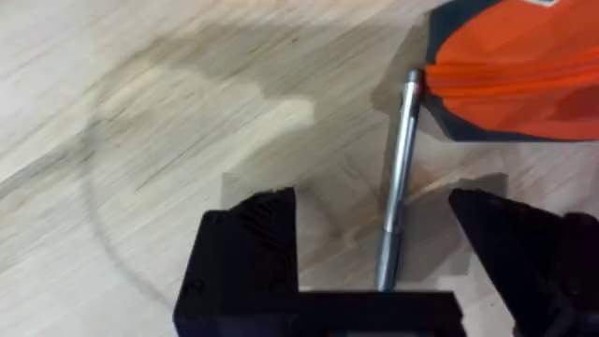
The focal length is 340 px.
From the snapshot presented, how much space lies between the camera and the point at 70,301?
22.4cm

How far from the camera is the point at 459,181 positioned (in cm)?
21.5

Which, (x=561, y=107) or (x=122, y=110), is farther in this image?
(x=122, y=110)

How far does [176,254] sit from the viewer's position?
219 mm

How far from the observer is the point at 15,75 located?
196 millimetres

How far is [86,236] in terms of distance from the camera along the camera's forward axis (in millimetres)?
215

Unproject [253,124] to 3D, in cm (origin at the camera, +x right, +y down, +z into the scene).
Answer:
(-2.6, -2.8, 20.5)

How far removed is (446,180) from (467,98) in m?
0.07

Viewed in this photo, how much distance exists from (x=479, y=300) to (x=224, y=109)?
0.692 ft

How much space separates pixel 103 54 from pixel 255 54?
0.286 ft

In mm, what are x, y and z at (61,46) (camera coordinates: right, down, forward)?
(-134, -71, 194)

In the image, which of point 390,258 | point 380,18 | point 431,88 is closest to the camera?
point 431,88

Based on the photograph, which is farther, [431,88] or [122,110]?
[122,110]

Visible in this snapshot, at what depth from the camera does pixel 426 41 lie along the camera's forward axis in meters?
0.20

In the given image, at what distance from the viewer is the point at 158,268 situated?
221 mm

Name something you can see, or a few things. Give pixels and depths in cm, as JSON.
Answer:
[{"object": "slim silvery metal pen", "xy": [396, 179], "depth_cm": 20.9}]

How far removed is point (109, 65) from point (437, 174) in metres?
0.21

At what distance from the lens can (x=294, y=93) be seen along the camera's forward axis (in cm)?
20.2
